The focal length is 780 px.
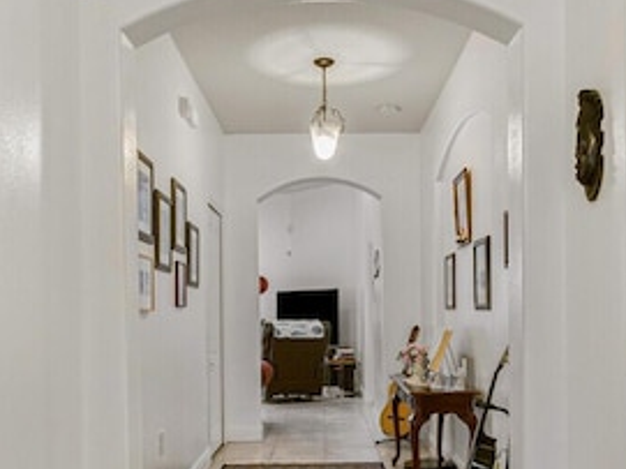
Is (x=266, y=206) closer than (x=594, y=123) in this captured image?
No

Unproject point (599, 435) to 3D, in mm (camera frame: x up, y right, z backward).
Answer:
(-727, 1034, -2738)

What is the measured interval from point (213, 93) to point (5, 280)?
4018mm

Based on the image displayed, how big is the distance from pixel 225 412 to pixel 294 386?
12.9 ft

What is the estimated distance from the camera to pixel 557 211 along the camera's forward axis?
3.14 m

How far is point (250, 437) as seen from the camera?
749 centimetres

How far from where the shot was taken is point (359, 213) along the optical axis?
1260cm

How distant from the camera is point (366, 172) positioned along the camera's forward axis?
25.0ft

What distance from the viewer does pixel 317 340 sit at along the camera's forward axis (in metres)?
11.2

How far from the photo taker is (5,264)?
2.37m

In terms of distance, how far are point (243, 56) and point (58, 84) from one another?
99.8 inches

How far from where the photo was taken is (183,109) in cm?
537

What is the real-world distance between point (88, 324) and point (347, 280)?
11.0 m

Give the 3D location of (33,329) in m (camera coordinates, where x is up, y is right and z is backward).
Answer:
(-0.31, -0.91, -2.55)

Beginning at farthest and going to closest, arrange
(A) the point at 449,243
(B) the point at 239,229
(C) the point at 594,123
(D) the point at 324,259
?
1. (D) the point at 324,259
2. (B) the point at 239,229
3. (A) the point at 449,243
4. (C) the point at 594,123

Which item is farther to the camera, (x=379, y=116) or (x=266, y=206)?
(x=266, y=206)

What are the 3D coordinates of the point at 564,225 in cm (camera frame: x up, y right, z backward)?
(3, 101, -312)

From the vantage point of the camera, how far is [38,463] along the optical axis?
8.34ft

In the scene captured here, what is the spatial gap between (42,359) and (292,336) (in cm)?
880

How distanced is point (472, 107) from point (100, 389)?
3101 millimetres

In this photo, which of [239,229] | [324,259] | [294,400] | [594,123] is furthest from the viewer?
[324,259]

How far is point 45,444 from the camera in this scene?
2.61m

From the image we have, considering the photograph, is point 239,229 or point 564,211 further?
point 239,229
